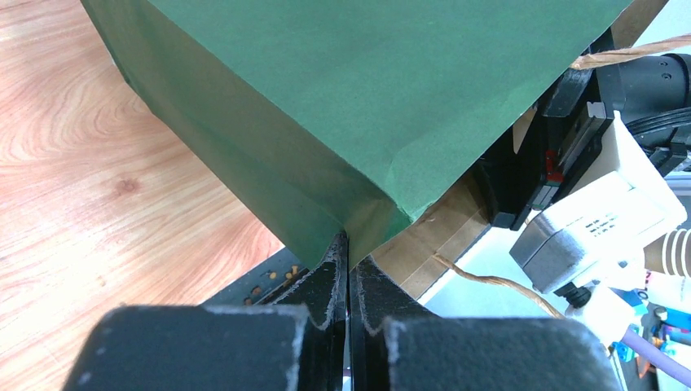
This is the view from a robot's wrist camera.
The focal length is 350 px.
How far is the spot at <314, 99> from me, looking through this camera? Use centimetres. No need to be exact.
12 centimetres.
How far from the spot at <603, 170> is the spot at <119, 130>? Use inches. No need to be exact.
12 inches.
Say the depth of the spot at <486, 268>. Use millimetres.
498 millimetres.
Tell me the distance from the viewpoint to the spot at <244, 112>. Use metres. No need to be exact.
0.14 metres.
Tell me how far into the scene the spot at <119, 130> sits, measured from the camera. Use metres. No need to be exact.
0.27 metres.
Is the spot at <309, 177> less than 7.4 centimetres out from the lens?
No.
